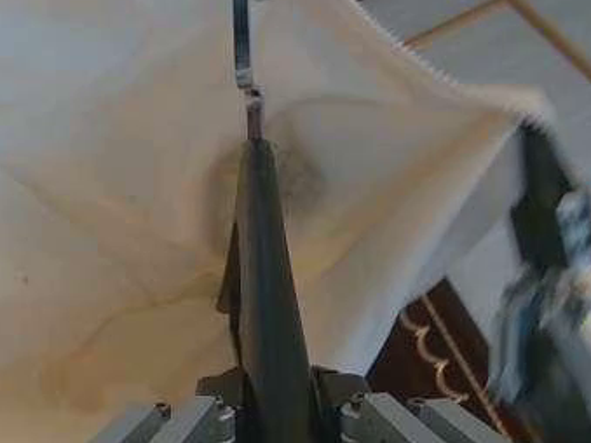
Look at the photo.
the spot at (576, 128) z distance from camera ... 7.4 feet.
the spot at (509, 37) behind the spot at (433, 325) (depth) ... 2.0 feet.
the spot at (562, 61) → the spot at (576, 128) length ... 1.0 feet.
